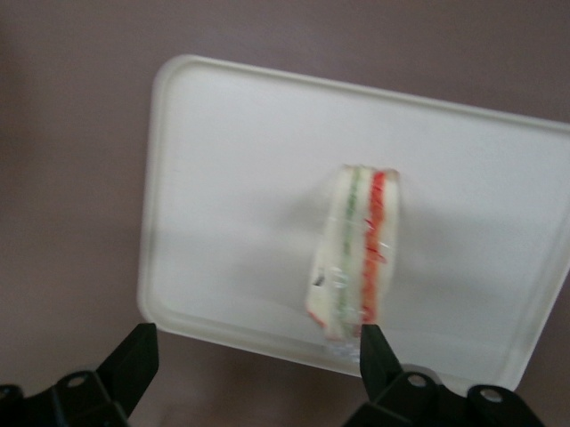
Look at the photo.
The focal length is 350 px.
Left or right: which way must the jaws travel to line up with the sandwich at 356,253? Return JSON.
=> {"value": "right"}
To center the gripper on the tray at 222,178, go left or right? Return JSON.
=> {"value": "left"}
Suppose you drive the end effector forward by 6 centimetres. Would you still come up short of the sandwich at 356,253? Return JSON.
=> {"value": true}
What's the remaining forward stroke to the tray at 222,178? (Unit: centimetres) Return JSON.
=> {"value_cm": 16.8}
